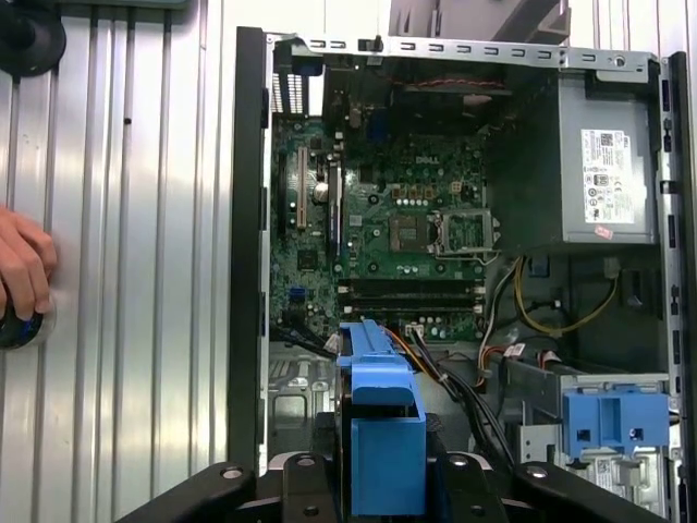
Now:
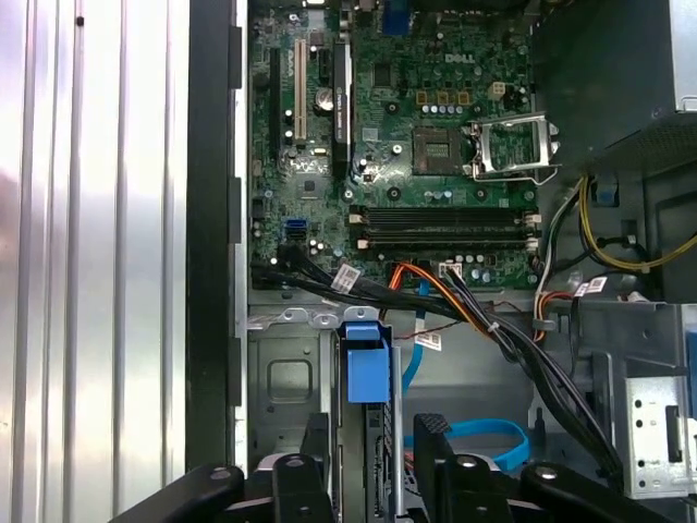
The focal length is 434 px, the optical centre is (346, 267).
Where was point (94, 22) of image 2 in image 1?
[139, 123]
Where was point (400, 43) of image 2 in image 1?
[380, 147]
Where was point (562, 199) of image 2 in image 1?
[505, 270]
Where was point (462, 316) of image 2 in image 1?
[420, 368]
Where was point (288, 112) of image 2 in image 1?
[292, 204]
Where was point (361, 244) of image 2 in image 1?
[346, 309]
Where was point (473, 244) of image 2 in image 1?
[432, 309]
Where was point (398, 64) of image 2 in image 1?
[378, 164]
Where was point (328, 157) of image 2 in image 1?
[322, 238]
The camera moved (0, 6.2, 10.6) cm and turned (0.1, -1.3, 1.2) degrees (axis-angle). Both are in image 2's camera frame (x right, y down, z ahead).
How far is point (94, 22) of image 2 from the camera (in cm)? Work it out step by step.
In image 1: (139, 123)
Lens distortion: small
Without the rotation = (139, 123) rotated by (-0.1, 1.3, -1.2) degrees = (148, 130)
Parallax in y = 130 - 22 = 108 px
Pixels from centre = 130 - 267 = -137 px
Depth = (focal length * move down - pixels from centre * move ahead) / parallax = (434 * 6.2 - (-137) * 10.6) / 108 = (2690.8 - (-1452.2)) / 108 = 4143 / 108 = 38.4 cm
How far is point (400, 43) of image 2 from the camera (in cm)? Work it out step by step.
In image 1: (380, 147)
Lens distortion: small
Without the rotation = (380, 147) rotated by (-0.1, 1.3, -1.2) degrees = (387, 147)
Parallax in y = 147 - 43 = 104 px
Pixels from centre = 147 - 267 = -120 px
Depth = (focal length * move down - pixels from centre * move ahead) / parallax = (434 * 6.2 - (-120) * 10.6) / 104 = (2690.8 - (-1272)) / 104 = 3962.8 / 104 = 38.1 cm
